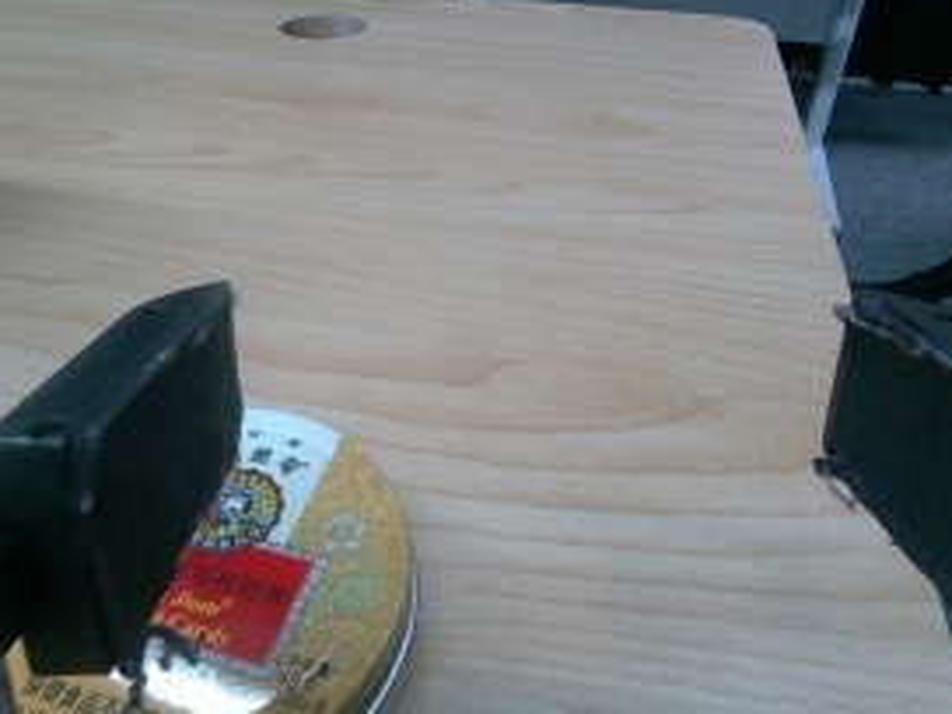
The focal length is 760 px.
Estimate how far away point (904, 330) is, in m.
0.083
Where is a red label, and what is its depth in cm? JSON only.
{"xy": [229, 600], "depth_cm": 11.5}
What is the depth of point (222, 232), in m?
0.245
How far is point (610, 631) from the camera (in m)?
0.136
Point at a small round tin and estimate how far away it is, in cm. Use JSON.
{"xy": [281, 624], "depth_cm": 11.2}
